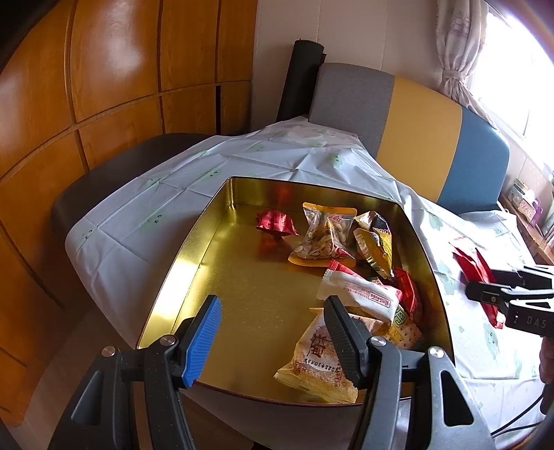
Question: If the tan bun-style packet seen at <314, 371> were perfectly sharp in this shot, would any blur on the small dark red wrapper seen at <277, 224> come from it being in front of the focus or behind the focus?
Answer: behind the focus

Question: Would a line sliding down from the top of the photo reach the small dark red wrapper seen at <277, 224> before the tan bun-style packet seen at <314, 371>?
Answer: yes

